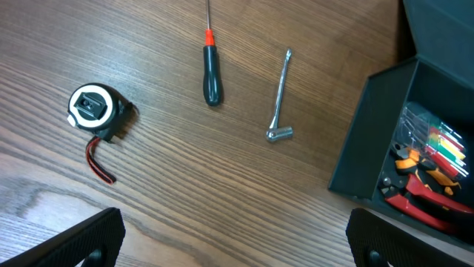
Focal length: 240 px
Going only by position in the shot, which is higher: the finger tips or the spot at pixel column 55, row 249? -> the finger tips
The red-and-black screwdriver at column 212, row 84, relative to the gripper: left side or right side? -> left
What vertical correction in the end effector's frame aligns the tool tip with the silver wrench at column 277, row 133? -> down: 6.5 cm
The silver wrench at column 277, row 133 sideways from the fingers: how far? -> right: 5.2 cm
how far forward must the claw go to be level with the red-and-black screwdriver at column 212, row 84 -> 22.0 cm
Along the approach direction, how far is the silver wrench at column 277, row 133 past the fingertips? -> 21.0 cm
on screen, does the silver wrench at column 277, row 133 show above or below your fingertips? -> above
